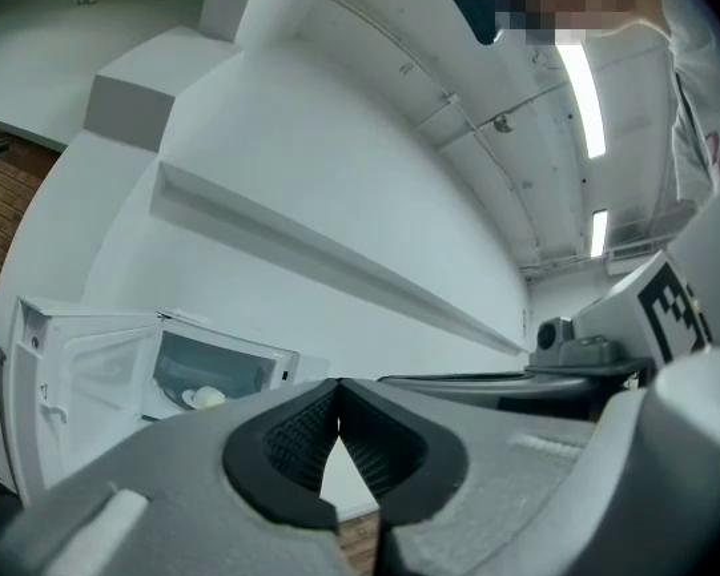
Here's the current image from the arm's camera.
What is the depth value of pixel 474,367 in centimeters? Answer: Approx. 195 cm
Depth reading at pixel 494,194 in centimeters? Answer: Approx. 227 cm
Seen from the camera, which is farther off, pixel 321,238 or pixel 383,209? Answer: Pixel 383,209
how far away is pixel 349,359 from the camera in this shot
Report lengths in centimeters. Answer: Approx. 101 cm
